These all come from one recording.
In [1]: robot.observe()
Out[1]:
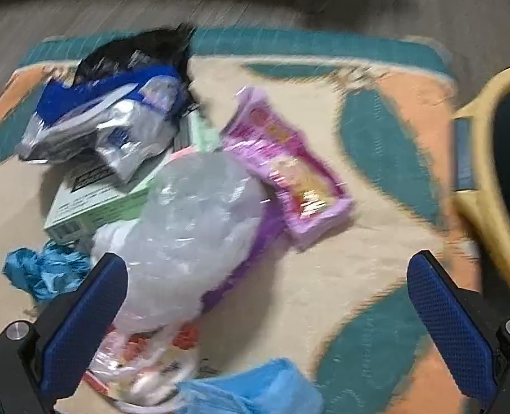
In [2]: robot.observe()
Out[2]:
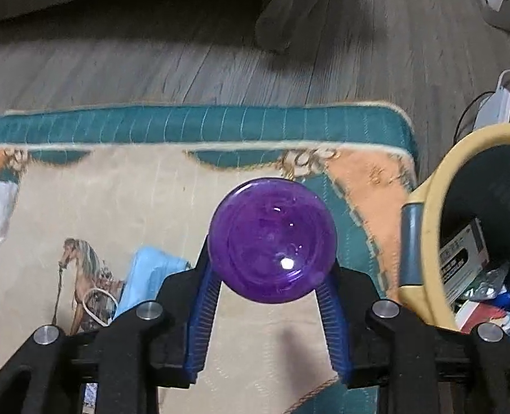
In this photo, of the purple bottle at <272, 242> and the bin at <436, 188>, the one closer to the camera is the purple bottle.
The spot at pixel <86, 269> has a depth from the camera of 284 mm.
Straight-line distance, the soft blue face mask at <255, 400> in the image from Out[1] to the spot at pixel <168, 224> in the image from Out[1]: 101 mm.
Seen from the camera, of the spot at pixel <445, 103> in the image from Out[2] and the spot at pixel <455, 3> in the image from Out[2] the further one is the spot at pixel <455, 3> in the image from Out[2].
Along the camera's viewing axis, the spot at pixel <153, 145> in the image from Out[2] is 319 mm out.
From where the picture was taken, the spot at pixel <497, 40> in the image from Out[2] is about 663 mm away.
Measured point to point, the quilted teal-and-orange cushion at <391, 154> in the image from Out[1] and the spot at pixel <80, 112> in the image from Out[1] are 233 mm apart.
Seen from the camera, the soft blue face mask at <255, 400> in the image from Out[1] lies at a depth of 161 mm.
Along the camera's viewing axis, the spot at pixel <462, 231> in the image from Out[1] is 218 mm out.
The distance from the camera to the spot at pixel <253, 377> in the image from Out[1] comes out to 172 mm.
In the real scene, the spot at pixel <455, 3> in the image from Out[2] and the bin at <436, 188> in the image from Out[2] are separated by 854 mm, point to point.
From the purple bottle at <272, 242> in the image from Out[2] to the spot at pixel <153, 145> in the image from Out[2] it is 255 mm.
